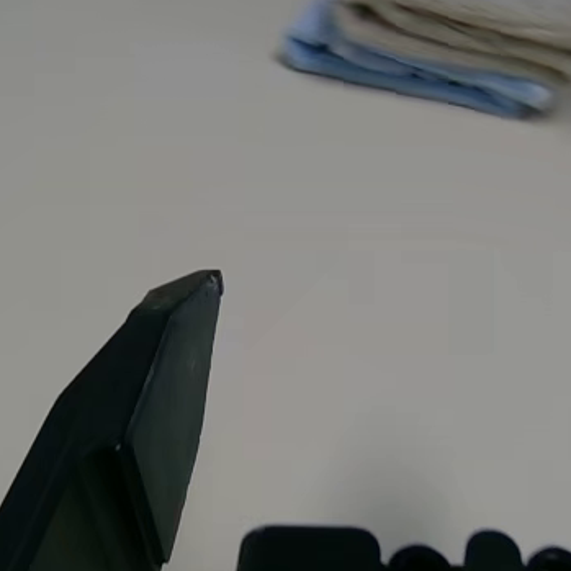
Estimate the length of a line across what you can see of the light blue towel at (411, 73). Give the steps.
True size: about 16.9 cm
Edges: (294, 23), (515, 117)
Size in pixels = sqrt((515 - 294)^2 + (117 - 23)^2) = 240 px
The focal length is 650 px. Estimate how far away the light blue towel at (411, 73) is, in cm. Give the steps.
Depth = focal length * true size / size in pixels = 650 * 16.9 / 240 = 45.8 cm
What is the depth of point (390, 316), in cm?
26.6
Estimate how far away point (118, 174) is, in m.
0.326
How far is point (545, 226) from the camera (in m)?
0.337
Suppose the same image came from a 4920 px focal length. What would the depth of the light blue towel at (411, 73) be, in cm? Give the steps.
Depth = focal length * true size / size in pixels = 4920 * 16.9 / 240 = 346.4 cm
